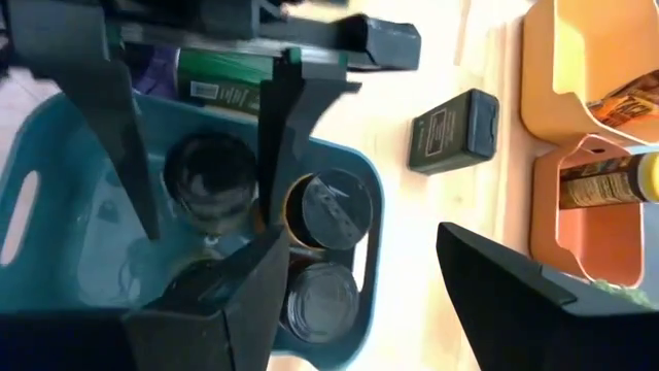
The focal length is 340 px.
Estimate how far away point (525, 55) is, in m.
0.424
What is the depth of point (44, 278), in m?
0.192
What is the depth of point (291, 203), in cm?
17.7
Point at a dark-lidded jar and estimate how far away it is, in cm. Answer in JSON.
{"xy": [211, 179], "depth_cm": 16.3}
